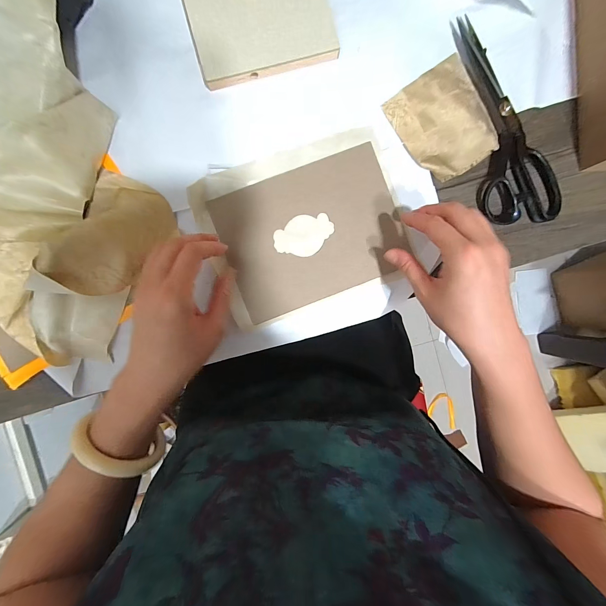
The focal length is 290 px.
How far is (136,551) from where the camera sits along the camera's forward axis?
166 mm

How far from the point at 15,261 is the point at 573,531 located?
578 millimetres

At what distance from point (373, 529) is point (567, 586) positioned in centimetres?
11.1

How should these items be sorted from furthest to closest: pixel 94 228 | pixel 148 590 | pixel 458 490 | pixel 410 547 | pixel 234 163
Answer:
pixel 234 163 > pixel 94 228 > pixel 458 490 > pixel 410 547 > pixel 148 590

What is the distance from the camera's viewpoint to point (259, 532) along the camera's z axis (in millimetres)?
172

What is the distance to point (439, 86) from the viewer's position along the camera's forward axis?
330 mm

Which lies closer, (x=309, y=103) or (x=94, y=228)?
(x=94, y=228)

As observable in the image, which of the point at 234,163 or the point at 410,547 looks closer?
the point at 410,547

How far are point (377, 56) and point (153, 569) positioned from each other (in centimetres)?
49.0

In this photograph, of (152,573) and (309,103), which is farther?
(309,103)

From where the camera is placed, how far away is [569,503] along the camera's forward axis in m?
0.272

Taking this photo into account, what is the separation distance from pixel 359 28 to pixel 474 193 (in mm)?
231

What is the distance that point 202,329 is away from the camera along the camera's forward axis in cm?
24.9

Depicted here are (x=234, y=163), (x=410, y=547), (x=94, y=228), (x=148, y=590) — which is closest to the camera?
(x=148, y=590)

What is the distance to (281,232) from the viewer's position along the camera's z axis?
33.4cm

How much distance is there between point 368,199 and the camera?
1.101ft

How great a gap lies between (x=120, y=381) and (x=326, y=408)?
210mm

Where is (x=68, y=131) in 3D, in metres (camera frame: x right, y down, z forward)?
(-0.218, -0.160, 0.269)

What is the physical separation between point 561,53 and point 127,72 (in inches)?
20.02

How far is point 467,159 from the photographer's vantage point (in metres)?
0.335

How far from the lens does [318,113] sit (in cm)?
33.3

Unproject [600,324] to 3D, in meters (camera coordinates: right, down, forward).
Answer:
(1.027, 0.073, 0.996)

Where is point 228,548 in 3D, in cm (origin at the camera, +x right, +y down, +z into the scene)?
(-4.2, 13.8, 16.3)
